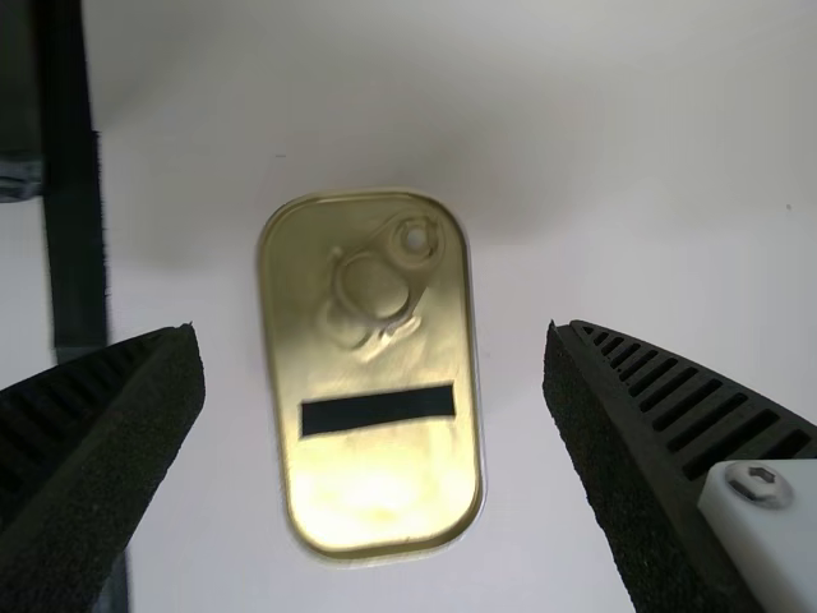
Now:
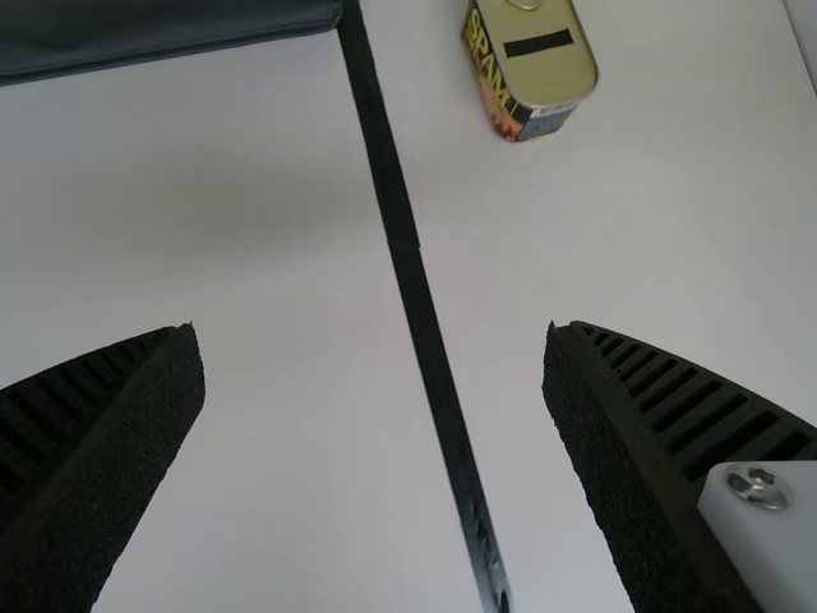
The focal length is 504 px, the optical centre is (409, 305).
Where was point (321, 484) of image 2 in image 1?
out of view
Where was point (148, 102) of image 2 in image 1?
out of view
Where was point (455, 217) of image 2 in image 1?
[206, 595]
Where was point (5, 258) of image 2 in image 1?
out of view
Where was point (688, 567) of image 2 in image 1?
on the gripper
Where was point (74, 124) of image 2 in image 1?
out of view
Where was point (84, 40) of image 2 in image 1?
out of view
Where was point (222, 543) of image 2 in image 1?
out of view
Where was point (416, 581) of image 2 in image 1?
out of view
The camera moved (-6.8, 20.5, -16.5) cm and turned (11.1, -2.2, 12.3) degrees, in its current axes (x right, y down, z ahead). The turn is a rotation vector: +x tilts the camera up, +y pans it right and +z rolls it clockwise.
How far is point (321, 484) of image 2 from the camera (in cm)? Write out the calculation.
Match in image 1: out of view, so can't triangulate
Depth ~ 29.0 cm
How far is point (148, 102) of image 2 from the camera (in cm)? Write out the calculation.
Match in image 1: out of view, so can't triangulate
Depth ~ 31.5 cm
